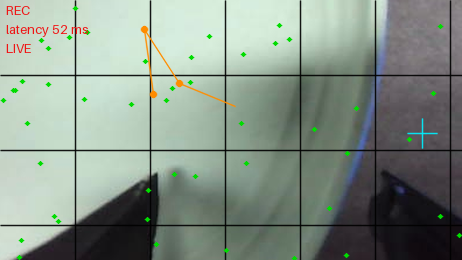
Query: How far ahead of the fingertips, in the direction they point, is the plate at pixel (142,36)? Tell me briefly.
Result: It's 0.046 m.
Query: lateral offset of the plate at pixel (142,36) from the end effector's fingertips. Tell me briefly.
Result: Should be 0.039 m to the left.
